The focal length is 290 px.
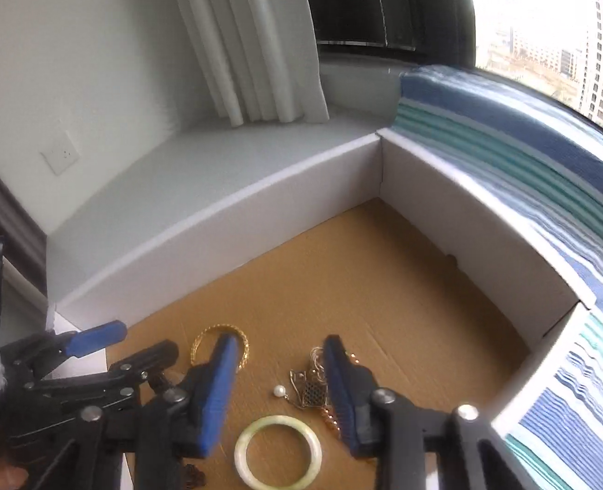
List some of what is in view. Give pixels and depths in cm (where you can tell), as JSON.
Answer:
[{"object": "striped cloth", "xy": [561, 176]}, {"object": "jade bangle", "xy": [279, 455]}, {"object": "pearl", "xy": [279, 391], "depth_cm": 24.7}]

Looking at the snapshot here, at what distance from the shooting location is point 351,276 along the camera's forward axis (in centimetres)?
33.6

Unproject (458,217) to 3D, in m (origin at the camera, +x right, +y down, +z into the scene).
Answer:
(0.171, -0.032, 0.276)

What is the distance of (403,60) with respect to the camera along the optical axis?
1.584ft

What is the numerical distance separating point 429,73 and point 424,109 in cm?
9.0

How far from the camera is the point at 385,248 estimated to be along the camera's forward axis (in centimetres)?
35.3

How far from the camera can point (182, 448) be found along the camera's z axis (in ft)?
0.184

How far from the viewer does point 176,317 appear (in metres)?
0.328

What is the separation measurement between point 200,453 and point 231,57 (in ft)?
2.098

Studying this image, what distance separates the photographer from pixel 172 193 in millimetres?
541

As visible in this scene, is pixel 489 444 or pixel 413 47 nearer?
pixel 489 444

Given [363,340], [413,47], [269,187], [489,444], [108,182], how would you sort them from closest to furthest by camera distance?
1. [489,444]
2. [363,340]
3. [269,187]
4. [413,47]
5. [108,182]

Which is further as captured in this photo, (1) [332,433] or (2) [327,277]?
(2) [327,277]

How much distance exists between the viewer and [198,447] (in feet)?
0.187

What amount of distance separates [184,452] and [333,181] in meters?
0.342

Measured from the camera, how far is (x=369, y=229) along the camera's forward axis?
0.377 m

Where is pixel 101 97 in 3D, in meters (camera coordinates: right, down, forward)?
(-0.491, -0.384, 0.512)

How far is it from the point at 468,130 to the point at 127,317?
585 mm
